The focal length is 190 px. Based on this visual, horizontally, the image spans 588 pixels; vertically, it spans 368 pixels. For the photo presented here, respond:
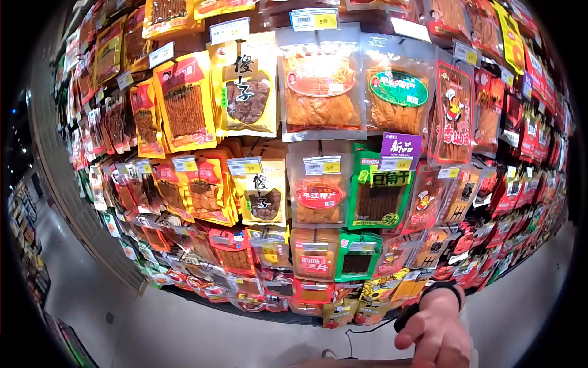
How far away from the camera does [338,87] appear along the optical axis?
31.7cm

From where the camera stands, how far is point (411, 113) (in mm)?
320

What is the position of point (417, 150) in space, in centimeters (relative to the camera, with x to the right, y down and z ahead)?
(27.4, -6.2, 35.0)

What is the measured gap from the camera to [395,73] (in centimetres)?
30.3

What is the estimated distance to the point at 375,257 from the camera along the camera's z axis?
61.5 cm

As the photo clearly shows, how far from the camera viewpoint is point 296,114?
0.365 m

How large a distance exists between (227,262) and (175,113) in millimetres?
614

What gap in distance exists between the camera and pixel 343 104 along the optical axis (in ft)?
1.096

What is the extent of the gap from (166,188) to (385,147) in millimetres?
716

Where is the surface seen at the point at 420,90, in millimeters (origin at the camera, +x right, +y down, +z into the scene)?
(264, -183, 294)

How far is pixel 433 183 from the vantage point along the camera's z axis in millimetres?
438

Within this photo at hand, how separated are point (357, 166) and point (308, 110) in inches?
8.11

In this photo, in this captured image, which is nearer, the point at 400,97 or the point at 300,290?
the point at 400,97

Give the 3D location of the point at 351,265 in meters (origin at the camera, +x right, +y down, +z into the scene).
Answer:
(0.229, 0.341, 0.664)

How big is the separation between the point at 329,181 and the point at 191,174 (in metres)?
0.422

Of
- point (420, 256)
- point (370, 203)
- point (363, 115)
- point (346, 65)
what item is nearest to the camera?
point (346, 65)

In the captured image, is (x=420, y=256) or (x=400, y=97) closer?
(x=400, y=97)

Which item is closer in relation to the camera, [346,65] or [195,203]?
[346,65]

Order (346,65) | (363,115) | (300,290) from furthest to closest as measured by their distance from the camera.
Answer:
1. (300,290)
2. (363,115)
3. (346,65)

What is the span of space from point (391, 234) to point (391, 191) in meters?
0.263

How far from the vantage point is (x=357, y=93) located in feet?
1.085

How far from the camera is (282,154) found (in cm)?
57.5

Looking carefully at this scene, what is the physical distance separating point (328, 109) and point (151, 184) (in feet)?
2.316
